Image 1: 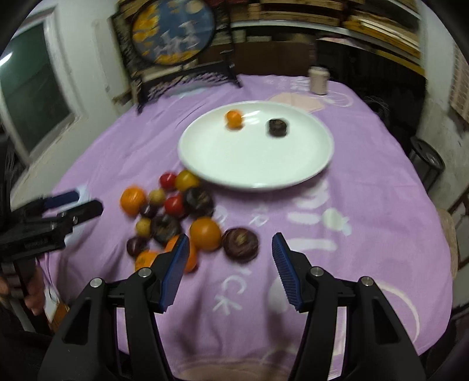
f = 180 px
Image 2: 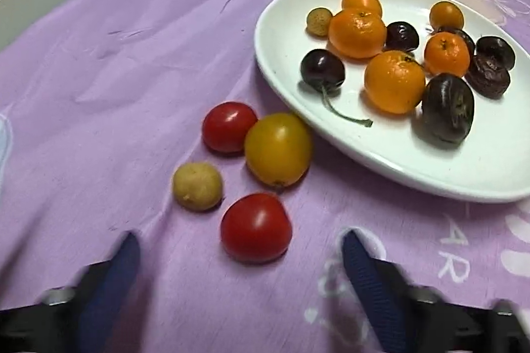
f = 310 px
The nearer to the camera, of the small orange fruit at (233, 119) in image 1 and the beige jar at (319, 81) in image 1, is the small orange fruit.
